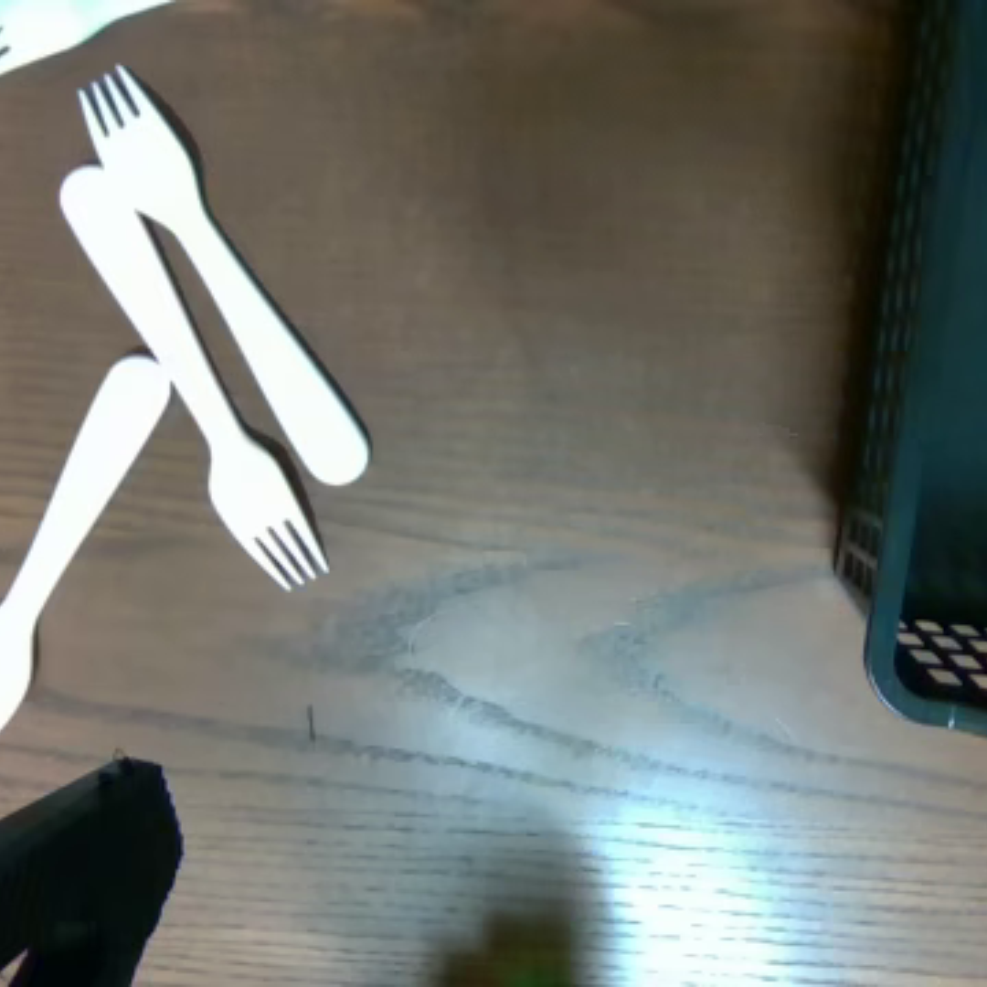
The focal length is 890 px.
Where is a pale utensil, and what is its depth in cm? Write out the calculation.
Position in the image: (146, 160)
Opposite edges: (98, 83), (351, 481)
Size in the image = sqrt((351 - 98)^2 + (481 - 83)^2) = 472 px
Actual size ≈ 16.0 cm
Depth = focal length * actual size / size in the image = 890 * 16.0 / 472 = 30.2 cm
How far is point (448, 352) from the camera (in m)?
0.310
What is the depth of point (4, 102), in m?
0.302
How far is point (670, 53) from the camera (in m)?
0.299
